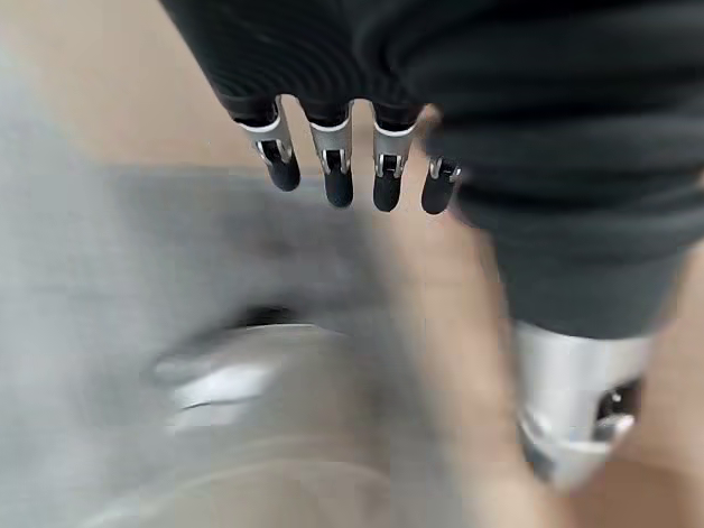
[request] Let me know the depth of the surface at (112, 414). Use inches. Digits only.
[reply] 20.0
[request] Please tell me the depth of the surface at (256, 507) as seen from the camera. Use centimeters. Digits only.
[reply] 17.8
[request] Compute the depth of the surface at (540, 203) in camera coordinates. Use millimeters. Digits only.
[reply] 60
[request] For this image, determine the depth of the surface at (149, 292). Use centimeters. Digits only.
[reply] 55.4
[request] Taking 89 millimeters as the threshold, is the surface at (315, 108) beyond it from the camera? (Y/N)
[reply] Y
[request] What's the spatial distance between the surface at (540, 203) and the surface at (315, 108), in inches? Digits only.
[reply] 3.1
